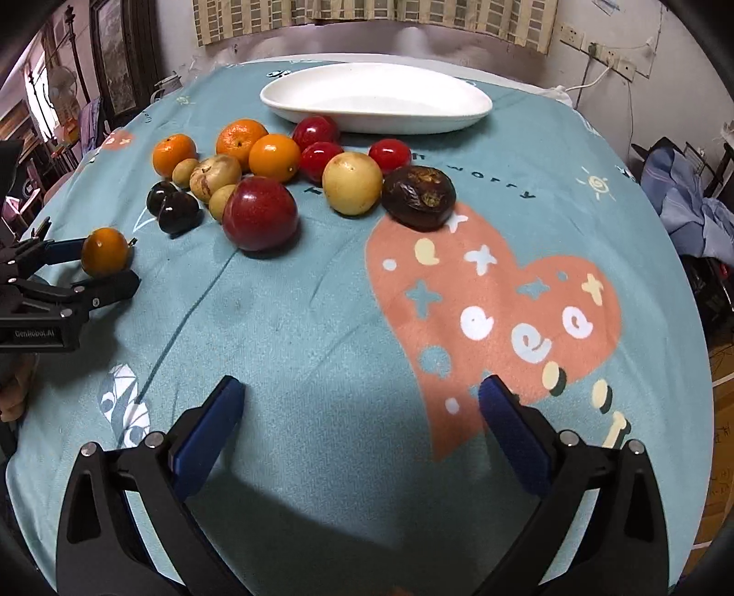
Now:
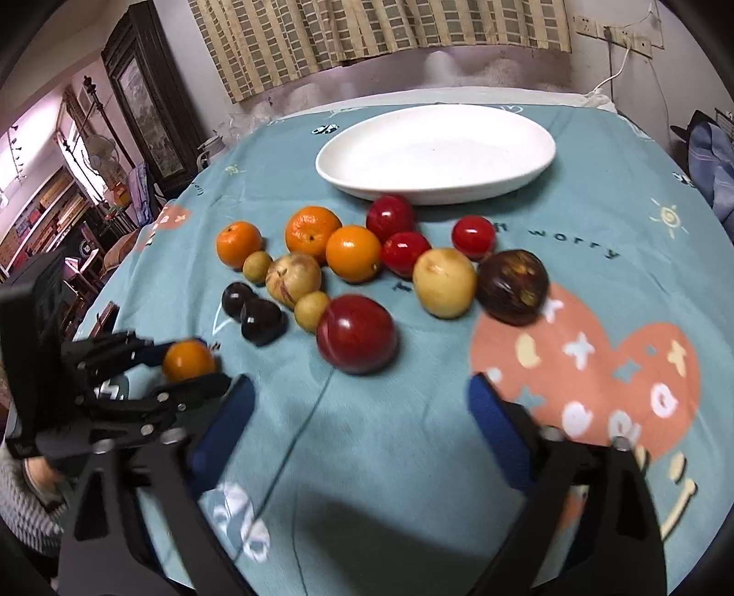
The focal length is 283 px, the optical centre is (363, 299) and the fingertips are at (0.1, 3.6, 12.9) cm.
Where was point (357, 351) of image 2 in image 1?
[257, 227]
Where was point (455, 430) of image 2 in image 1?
[342, 310]
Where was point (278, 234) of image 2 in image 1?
[211, 151]
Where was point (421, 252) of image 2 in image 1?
[334, 155]
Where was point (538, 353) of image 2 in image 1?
[437, 255]
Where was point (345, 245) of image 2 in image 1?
[267, 148]
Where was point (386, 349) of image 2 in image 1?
[286, 231]
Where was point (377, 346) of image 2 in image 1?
[277, 228]
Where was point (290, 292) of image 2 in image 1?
[209, 185]
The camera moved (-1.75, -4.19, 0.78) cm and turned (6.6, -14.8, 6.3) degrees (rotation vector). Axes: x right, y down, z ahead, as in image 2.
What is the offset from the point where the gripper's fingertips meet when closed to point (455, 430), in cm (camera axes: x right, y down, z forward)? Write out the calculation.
Same point in image 1: (342, 310)
Lens distortion: too large to triangulate
Depth: about 11.5 cm
Right of the camera: about 4.2 cm
Down from the camera: about 6.1 cm
Offset = (right, down, depth) - fingertips = (4.2, 6.1, 11.5) - (0.1, 3.6, 12.9) = (4.1, 2.5, -1.4) cm
Between the fingers? no
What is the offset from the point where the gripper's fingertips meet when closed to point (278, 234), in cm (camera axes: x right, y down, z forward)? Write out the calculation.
Same point in image 1: (211, 151)
Lens distortion: too large to triangulate
Depth: about 26.8 cm
Right of the camera: about -8.5 cm
Down from the camera: about -6.5 cm
Offset = (right, down, depth) - fingertips = (-8.5, -6.5, 26.8) - (0.1, 3.6, 12.9) = (-8.6, -10.1, 13.9) cm
Between the fingers? no
